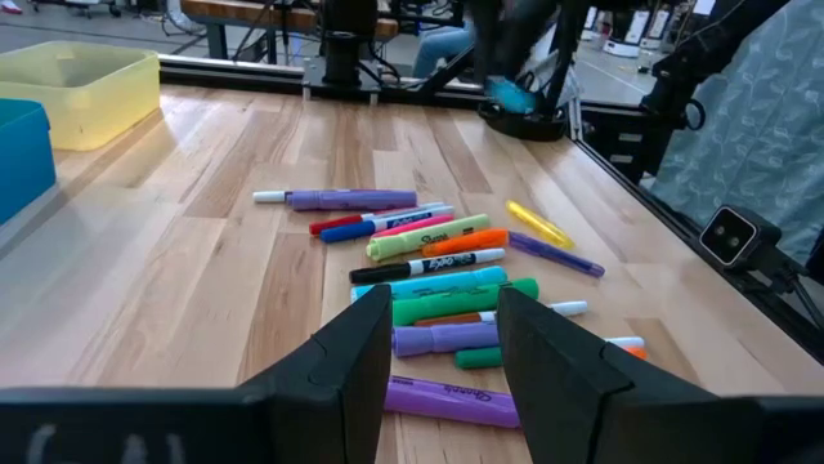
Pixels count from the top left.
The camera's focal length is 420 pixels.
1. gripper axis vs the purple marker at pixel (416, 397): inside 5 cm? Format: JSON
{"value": false}
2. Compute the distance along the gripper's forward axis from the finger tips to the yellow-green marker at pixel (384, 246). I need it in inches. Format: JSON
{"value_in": 8.9}
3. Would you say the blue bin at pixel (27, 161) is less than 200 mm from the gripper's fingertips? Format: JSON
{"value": false}
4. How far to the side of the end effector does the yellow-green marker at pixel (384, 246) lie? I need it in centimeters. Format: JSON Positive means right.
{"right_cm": -3.6}
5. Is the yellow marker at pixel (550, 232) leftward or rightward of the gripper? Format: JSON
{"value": "right"}
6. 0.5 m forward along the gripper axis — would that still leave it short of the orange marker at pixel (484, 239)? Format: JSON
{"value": false}
